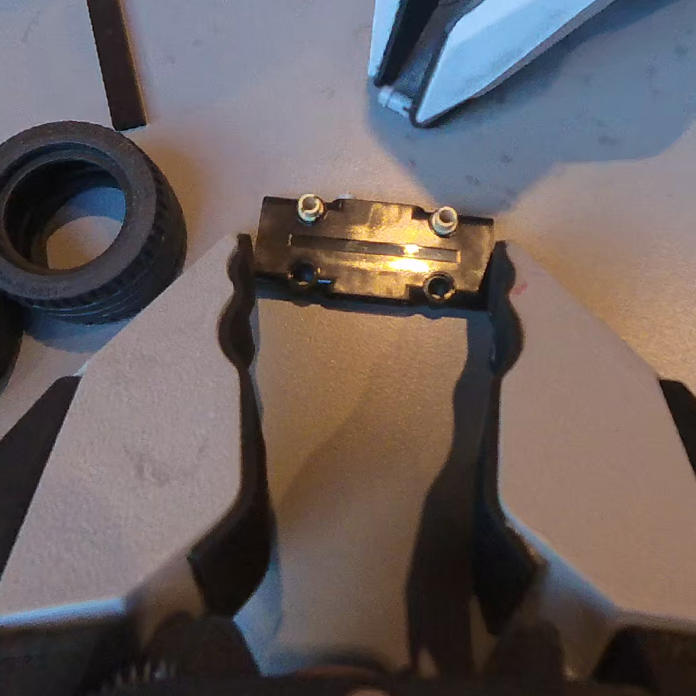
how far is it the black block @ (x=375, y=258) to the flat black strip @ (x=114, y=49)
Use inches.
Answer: 3.6 inches.
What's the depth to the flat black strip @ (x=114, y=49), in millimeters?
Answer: 161 millimeters.
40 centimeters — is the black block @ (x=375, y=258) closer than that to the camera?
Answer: Yes.
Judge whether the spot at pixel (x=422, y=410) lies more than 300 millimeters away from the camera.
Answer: No.
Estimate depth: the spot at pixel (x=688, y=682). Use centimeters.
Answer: 5.8 centimeters.
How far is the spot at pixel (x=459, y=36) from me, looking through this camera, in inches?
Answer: 5.1 inches.
